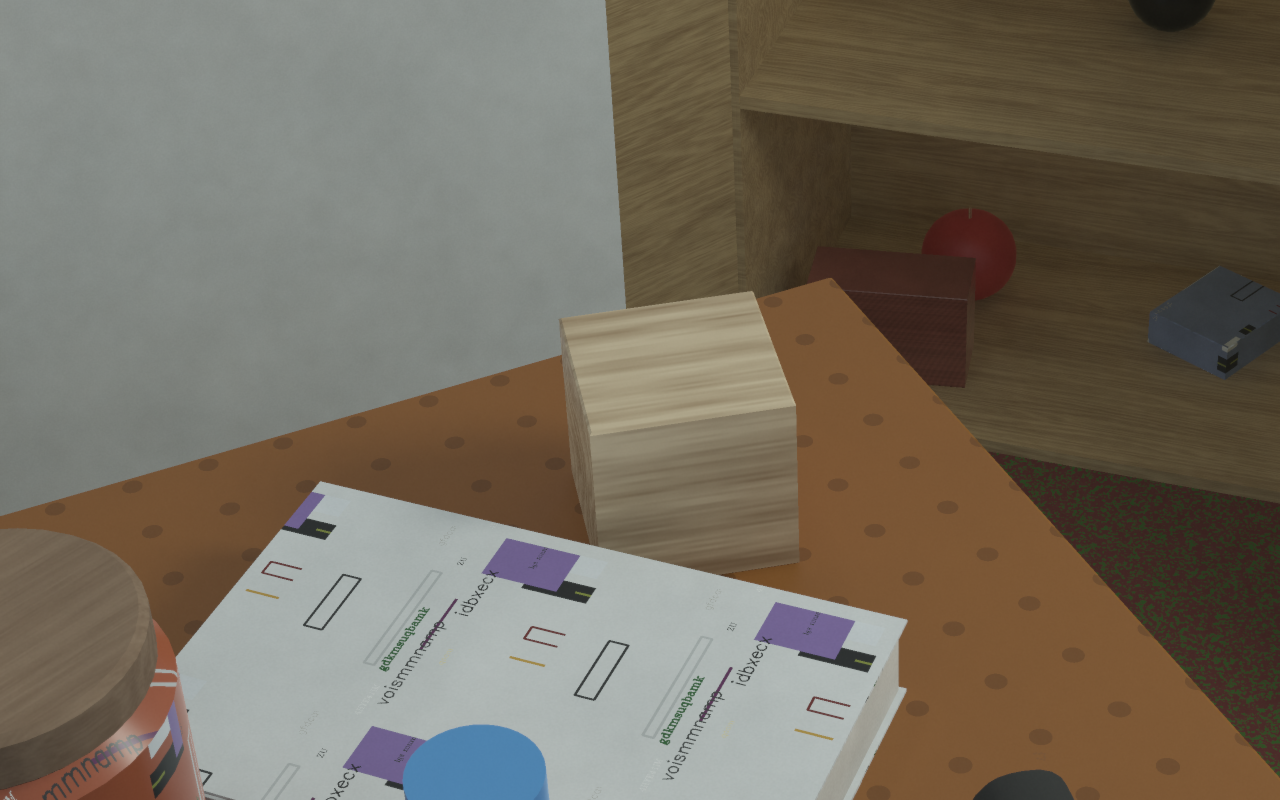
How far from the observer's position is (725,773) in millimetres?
697

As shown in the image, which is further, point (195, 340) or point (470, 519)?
point (195, 340)

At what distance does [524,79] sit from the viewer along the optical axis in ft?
3.67

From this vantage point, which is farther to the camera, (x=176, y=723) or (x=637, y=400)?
(x=637, y=400)

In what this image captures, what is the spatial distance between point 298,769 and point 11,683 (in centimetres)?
16.2

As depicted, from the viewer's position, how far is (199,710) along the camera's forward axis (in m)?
0.73

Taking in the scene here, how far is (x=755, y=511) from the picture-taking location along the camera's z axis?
79.0 cm

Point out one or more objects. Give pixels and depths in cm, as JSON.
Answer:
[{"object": "block", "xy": [683, 434], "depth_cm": 76.9}]

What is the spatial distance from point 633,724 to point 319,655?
94mm

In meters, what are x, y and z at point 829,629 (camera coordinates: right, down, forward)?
(0.053, 0.064, 0.740)

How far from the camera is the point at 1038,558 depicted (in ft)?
2.63

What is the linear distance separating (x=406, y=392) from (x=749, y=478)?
42.4 cm

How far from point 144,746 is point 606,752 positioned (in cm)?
17.1

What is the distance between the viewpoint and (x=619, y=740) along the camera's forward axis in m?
0.71

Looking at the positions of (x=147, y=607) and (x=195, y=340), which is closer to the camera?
(x=147, y=607)

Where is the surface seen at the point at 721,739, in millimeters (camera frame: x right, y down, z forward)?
(22, 91, 707)

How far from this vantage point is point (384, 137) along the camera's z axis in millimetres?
1106

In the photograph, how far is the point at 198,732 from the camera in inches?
28.35
